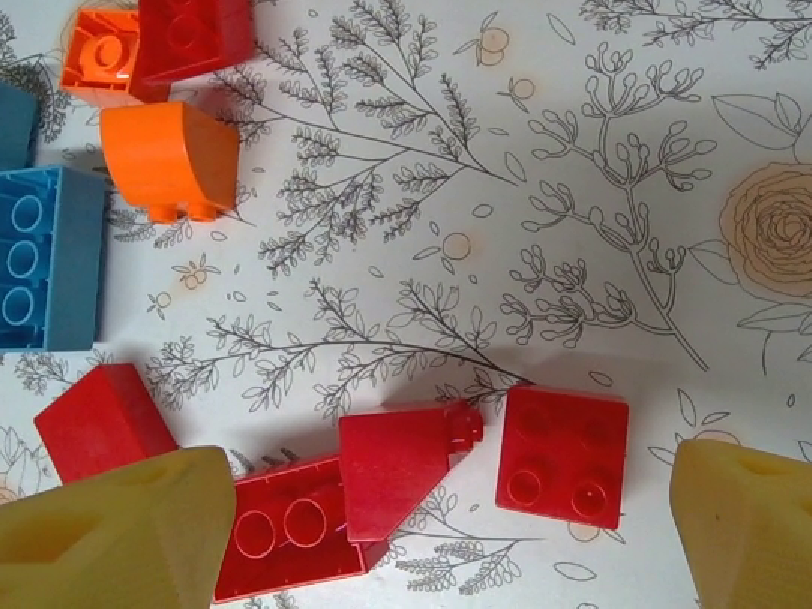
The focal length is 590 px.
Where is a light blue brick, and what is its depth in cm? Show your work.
Pixel: (39, 287)
Opposite edges: (35, 350), (46, 166)
Size in the image = sqrt((46 - 35)^2 + (350 - 166)^2) = 184 px
Actual size: about 6.3 cm
Distance from the camera = focal length * actual size / size in the image = 590 * 6.3 / 184 = 20.2 cm
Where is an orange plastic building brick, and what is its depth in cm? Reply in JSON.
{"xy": [168, 155], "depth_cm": 18.4}
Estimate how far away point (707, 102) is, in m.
0.174
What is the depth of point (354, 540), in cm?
14.8
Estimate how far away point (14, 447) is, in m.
0.214
